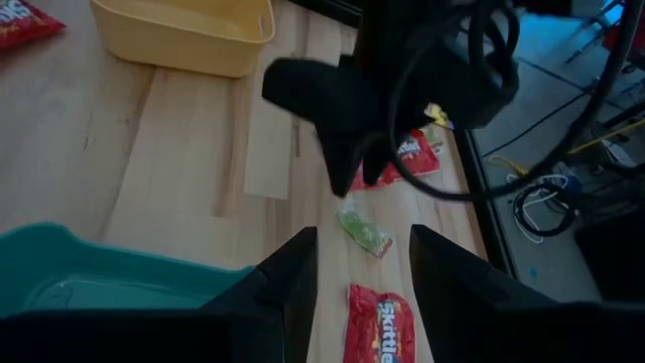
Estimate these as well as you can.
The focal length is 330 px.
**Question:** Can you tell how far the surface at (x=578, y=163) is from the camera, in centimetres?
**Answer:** 248.9 centimetres

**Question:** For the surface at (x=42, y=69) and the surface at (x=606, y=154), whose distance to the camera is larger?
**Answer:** the surface at (x=606, y=154)

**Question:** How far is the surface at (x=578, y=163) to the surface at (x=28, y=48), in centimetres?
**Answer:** 312.3 centimetres

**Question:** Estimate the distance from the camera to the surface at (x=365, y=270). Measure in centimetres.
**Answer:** 30.6 centimetres

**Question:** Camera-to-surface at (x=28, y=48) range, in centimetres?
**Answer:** 26.6 centimetres

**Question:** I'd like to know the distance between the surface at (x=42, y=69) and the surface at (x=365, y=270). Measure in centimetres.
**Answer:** 32.1 centimetres

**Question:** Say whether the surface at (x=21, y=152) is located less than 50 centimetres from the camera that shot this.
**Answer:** yes

